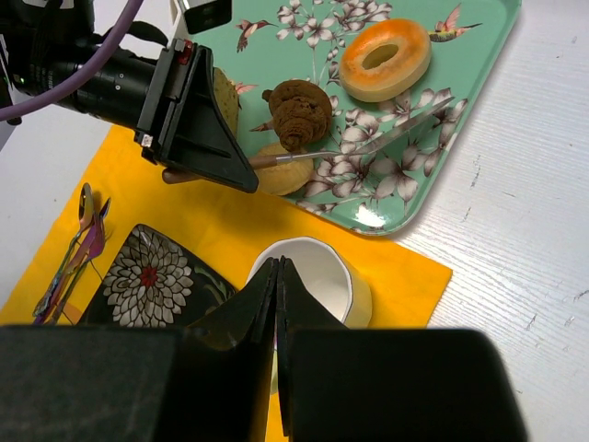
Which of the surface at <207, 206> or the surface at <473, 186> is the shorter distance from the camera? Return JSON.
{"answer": "surface at <473, 186>"}
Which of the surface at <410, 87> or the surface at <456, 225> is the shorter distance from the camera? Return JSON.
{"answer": "surface at <456, 225>"}
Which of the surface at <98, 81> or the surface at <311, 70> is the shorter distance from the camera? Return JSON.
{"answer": "surface at <98, 81>"}
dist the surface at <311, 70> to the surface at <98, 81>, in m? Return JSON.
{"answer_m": 0.258}
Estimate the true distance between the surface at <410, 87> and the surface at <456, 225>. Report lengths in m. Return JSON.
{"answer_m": 0.160}
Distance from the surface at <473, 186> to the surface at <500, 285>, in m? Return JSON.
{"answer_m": 0.094}
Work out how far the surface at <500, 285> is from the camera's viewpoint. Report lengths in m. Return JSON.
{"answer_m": 0.305}
